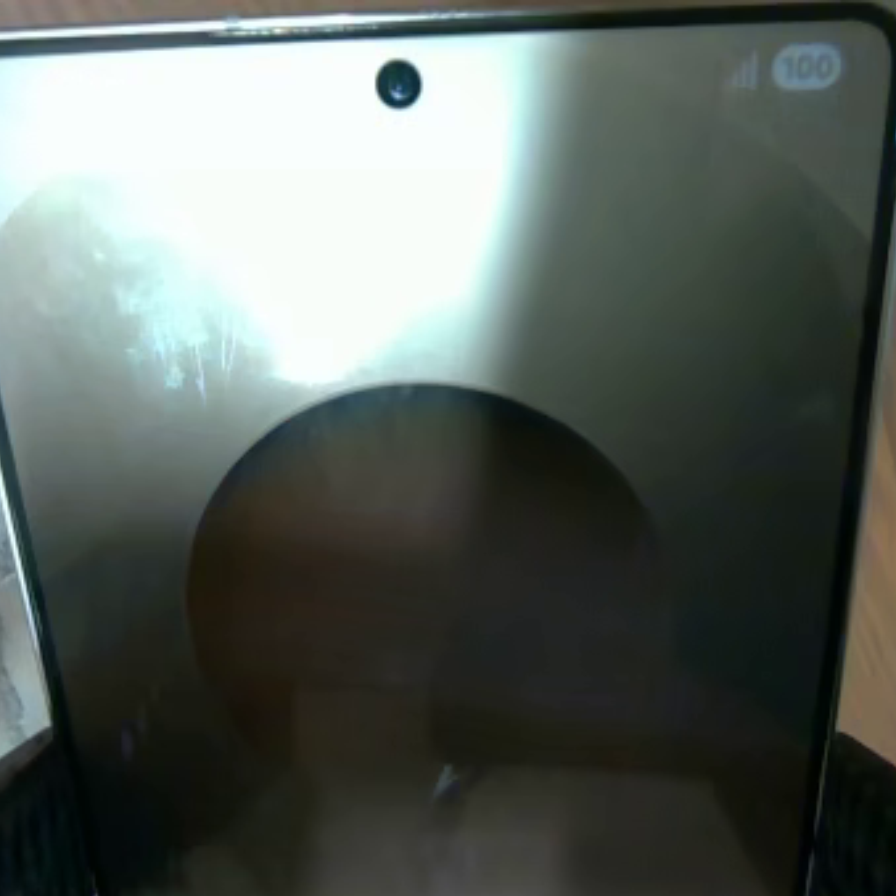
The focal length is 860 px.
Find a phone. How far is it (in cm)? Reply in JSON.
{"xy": [426, 278], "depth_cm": 6.7}
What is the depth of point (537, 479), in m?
0.072
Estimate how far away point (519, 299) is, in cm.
6.7
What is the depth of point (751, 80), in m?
0.061
